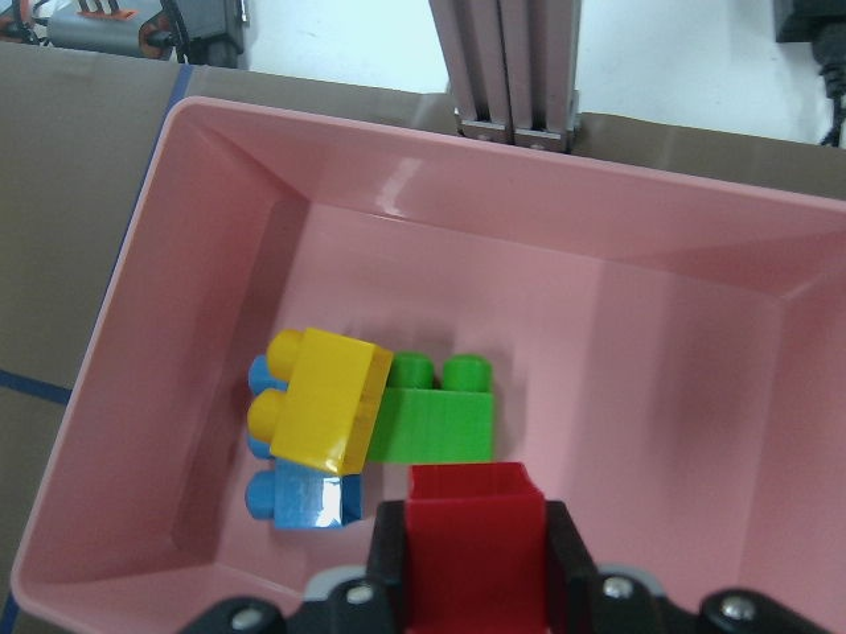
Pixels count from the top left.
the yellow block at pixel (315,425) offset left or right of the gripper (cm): left 6.4
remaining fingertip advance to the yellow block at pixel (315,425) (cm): 12.6
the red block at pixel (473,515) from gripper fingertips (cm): 2.4
